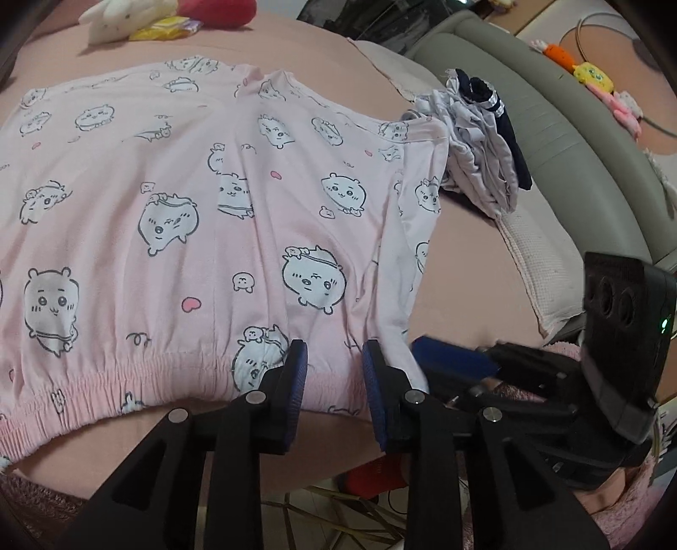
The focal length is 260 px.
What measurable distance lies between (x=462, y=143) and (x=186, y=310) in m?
0.330

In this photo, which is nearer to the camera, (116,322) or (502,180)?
(116,322)

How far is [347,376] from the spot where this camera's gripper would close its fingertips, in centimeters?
1.9

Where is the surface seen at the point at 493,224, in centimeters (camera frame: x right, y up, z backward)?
(27.9, 9.8, -38.7)

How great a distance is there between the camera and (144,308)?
0.309 ft

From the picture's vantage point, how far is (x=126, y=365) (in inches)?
3.14

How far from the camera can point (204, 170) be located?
0.475 ft

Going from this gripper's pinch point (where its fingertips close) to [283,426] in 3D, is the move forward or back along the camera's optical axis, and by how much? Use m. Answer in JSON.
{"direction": "back", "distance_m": 0.062}

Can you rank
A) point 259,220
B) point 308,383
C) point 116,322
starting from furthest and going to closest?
point 259,220
point 308,383
point 116,322

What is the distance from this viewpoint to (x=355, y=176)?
0.700 ft

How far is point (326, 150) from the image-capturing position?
0.215 metres

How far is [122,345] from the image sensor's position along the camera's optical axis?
81 mm

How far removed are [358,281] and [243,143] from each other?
13.5 cm

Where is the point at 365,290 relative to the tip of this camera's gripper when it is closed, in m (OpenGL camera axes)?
(0.020, 0.028, -0.028)

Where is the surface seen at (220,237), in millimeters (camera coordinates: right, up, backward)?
(-61, 23, -131)

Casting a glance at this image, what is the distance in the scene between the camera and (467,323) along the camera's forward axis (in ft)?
0.687

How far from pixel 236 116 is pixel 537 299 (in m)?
0.472

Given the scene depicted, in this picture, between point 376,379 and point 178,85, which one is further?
point 178,85

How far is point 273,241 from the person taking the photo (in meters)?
0.145

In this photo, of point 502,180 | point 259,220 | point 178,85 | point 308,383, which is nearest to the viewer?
point 308,383

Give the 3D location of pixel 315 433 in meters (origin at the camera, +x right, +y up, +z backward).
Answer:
(-0.009, -0.079, -0.119)

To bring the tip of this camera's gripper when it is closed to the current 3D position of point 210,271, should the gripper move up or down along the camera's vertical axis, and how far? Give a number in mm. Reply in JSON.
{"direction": "up", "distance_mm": 39}

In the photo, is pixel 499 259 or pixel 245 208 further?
pixel 499 259

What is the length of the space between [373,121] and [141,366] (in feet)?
1.168

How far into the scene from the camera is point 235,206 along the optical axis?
144 mm

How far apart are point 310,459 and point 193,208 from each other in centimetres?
15.0

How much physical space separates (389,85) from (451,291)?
66.5cm
